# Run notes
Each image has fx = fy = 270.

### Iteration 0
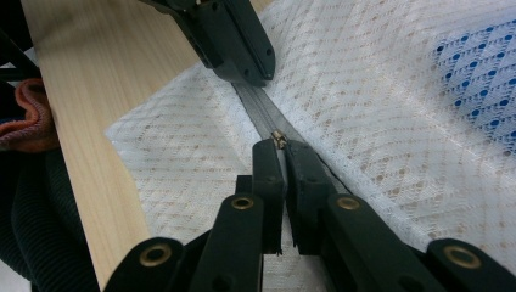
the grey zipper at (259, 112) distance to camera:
12.2 cm
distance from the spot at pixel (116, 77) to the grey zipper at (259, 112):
10.1 cm
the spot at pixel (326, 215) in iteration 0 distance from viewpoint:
6.6 cm
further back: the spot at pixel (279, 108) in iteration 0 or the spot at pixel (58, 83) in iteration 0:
the spot at pixel (58, 83) in iteration 0

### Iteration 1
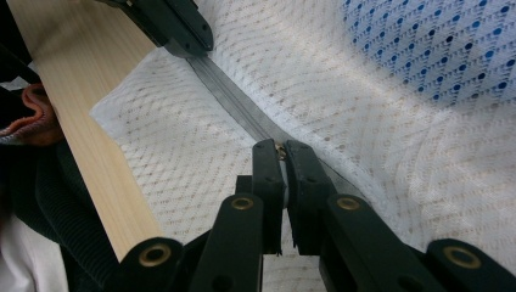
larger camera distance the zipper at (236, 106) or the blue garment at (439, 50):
the zipper
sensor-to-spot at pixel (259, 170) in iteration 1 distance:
7.8 cm
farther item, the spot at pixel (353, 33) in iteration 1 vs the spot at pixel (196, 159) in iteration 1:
the spot at pixel (196, 159) in iteration 1
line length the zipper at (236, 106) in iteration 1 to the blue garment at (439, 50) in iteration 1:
9.1 cm
